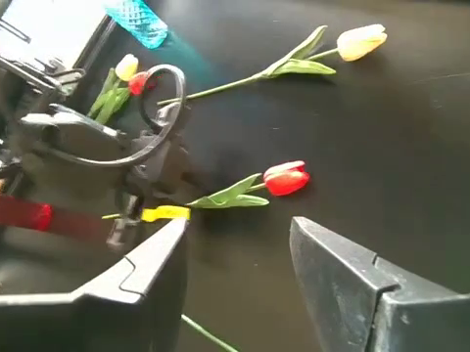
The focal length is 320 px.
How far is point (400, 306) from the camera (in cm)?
5.4
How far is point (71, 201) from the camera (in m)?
0.583
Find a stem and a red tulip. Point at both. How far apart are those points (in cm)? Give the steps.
Stem: pixel (207, 333), depth ~ 36.3 cm
Red tulip: pixel (285, 177), depth ~ 34.0 cm
Offset in the image plane ~ 19.9 cm
Depth offset = 36.3 - 34.0 = 2.3 cm
Straight-line distance = sqrt(offset in the image plane**2 + depth offset**2) = sqrt(19.9**2 + 2.3**2) = 20.0 cm
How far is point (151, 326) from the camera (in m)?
0.061
